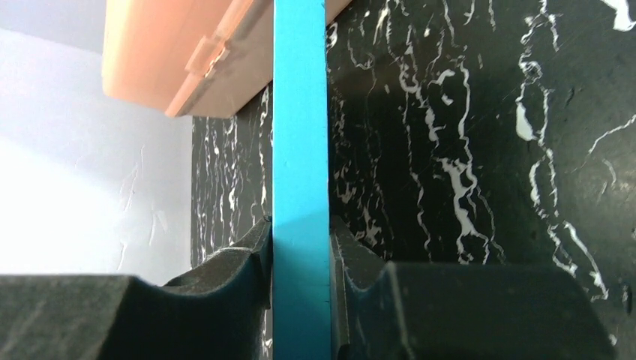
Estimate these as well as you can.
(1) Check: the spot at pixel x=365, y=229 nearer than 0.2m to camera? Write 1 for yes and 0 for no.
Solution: 0
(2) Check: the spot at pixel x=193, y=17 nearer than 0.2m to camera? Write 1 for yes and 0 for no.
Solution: 0
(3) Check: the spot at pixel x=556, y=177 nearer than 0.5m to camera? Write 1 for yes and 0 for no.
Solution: 1
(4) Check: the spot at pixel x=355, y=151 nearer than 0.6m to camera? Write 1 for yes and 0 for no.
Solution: 1
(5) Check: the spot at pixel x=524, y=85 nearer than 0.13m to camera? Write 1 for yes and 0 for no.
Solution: 0
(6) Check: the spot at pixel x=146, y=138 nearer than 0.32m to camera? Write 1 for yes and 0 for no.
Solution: 0
